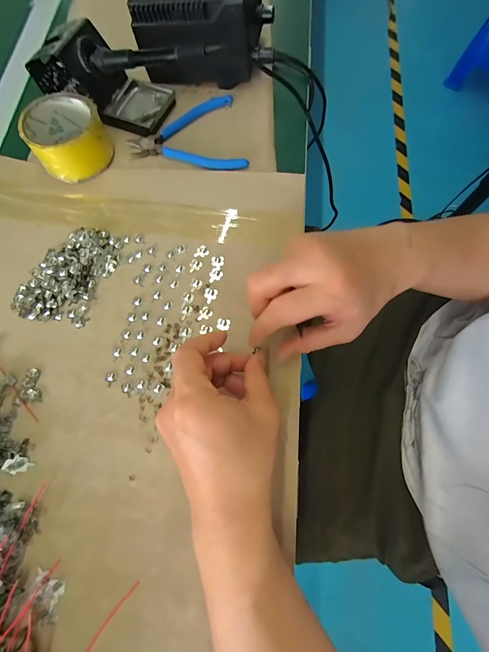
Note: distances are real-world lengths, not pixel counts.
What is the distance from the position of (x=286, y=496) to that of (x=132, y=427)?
151 millimetres

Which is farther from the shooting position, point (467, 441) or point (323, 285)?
point (467, 441)

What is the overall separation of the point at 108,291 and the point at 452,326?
1.451ft

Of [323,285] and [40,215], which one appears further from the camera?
[40,215]

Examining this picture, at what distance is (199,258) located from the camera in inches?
12.94

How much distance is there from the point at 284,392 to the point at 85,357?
201 millimetres

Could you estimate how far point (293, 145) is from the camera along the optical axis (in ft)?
1.388

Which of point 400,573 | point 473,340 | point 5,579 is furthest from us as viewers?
point 400,573

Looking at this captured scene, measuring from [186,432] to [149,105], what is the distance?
0.432 m

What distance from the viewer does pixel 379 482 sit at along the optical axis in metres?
0.368

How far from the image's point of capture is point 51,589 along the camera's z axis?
0.245 m

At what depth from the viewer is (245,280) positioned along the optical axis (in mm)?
313

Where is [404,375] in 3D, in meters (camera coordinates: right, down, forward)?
(0.218, 0.068, 0.408)

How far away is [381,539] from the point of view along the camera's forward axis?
352 mm

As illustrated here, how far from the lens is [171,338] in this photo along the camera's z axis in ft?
0.997

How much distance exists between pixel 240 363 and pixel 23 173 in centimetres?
35.7

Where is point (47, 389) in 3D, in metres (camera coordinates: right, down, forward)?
(-0.193, 0.062, 0.292)

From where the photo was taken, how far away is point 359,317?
0.747 feet

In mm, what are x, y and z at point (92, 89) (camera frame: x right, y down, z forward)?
(-183, -283, 358)

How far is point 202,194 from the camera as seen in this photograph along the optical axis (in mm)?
353

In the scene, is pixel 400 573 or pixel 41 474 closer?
pixel 41 474

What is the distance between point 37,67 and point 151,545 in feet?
1.811

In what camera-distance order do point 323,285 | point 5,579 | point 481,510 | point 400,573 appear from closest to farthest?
point 323,285 < point 5,579 < point 481,510 < point 400,573
